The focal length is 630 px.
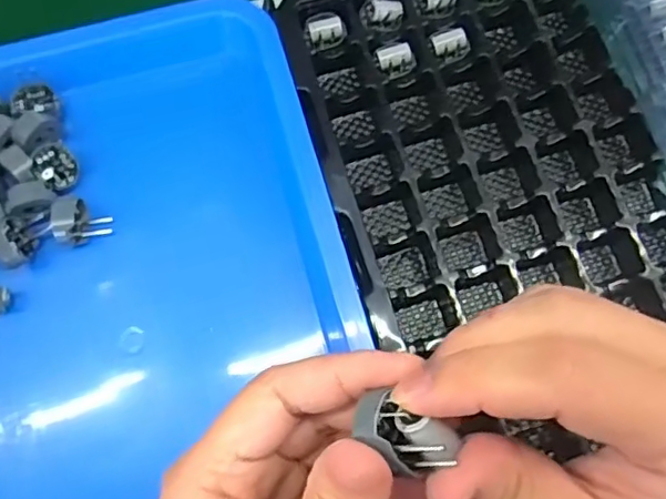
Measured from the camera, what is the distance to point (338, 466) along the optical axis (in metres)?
0.19

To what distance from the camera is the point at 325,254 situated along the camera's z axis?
0.35 metres

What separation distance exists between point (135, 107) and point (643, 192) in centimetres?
32.7

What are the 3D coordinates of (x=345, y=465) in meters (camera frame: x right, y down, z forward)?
(0.004, 0.062, 0.185)

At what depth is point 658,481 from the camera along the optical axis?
0.17 meters

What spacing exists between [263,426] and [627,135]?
1.030 feet

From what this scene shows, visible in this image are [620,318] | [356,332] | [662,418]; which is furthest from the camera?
[356,332]

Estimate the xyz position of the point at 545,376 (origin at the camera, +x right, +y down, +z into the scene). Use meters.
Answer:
(0.057, 0.034, 0.169)

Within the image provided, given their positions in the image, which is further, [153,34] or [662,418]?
[153,34]

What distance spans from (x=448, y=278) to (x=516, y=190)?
84 millimetres

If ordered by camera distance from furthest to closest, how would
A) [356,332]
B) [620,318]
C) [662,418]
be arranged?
[356,332] > [620,318] > [662,418]

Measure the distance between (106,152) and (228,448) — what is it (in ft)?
0.83

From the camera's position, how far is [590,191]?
1.289ft

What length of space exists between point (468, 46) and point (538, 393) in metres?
0.29

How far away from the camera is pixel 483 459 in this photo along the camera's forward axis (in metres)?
0.18

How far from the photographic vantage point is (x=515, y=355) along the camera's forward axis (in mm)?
173

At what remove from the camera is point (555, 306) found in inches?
7.35

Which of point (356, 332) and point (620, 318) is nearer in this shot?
point (620, 318)

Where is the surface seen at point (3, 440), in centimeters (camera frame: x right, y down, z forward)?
(-19.1, 11.1, 37.3)

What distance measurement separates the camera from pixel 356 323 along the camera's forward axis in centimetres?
34.6

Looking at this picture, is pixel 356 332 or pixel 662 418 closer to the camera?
pixel 662 418

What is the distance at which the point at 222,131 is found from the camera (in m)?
0.40

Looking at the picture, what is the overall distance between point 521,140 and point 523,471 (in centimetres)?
24.1
